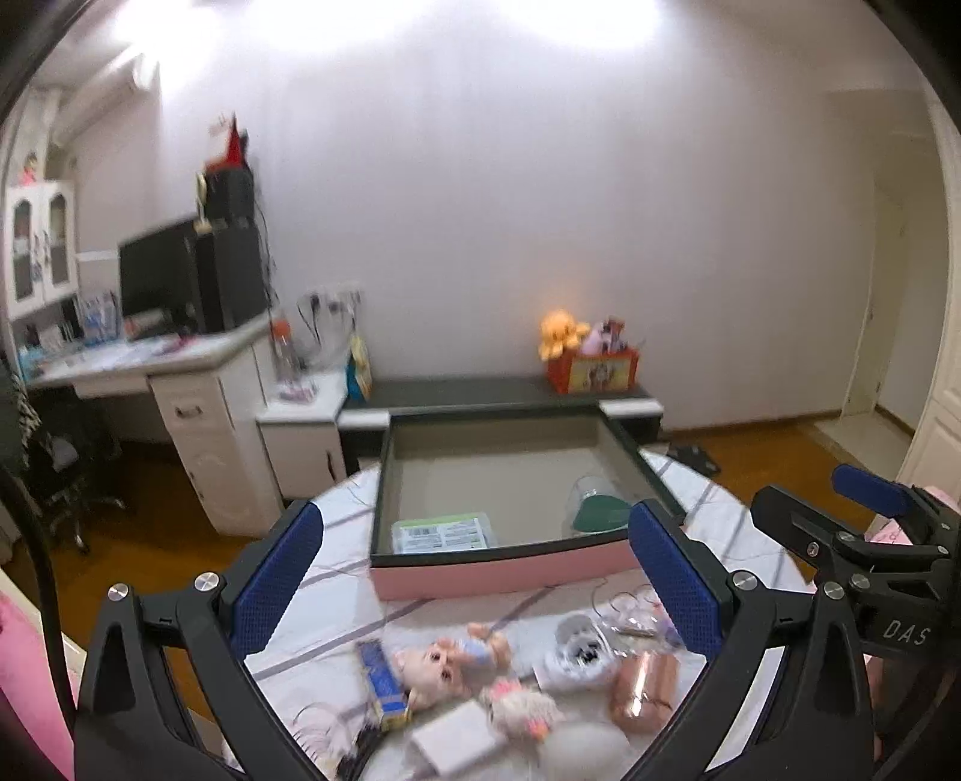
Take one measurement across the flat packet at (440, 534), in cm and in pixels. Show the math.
Physical span ≈ 8.5 cm
Edge pixels: (391, 538), (491, 530)
Span in pixels = √((491 - 391)² + (538 - 530)²) = 100 px
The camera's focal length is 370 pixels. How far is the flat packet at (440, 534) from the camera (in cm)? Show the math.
Depth = focal length × physical span / span in pixels = 370 × 8.5 / 100 = 31.4 cm
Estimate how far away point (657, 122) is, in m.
1.084
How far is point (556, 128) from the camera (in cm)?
110.1
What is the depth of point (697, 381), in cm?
159.7
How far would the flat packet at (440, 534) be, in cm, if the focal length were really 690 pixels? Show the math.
Depth = focal length × physical span / span in pixels = 690 × 8.5 / 100 = 58.6 cm
